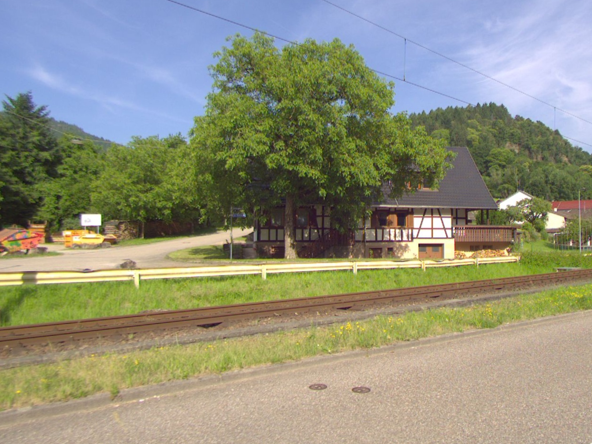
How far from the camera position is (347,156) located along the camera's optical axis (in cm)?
2399

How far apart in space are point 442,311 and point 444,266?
41.3 feet

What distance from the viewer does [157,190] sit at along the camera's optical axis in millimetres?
47865

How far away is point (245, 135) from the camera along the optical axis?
66.9 ft

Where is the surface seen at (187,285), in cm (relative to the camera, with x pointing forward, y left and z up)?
(1397, 311, -177)

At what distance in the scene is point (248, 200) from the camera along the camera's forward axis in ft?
98.1

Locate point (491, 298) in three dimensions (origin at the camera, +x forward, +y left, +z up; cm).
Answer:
(1055, -456, -172)

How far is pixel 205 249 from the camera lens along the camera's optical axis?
37026 millimetres

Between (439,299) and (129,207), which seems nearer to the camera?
(439,299)

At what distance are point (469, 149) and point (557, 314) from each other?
33.8 m

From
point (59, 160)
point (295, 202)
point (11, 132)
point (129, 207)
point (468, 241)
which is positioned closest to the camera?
point (295, 202)

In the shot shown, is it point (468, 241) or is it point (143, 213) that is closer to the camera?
point (468, 241)

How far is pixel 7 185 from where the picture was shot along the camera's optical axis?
61.1 metres

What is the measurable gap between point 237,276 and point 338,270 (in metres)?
4.02

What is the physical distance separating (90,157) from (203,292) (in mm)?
65569

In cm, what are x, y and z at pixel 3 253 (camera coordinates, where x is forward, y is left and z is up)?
(3405, 1979, -207)

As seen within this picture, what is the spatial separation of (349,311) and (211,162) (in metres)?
16.4

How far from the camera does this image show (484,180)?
1463 inches

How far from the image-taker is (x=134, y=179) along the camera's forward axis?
47.3 metres

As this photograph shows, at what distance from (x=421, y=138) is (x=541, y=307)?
18773 millimetres

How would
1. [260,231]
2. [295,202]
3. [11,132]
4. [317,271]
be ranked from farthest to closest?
[11,132]
[260,231]
[295,202]
[317,271]

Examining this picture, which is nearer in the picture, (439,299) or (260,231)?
(439,299)

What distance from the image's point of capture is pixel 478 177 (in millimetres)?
37384
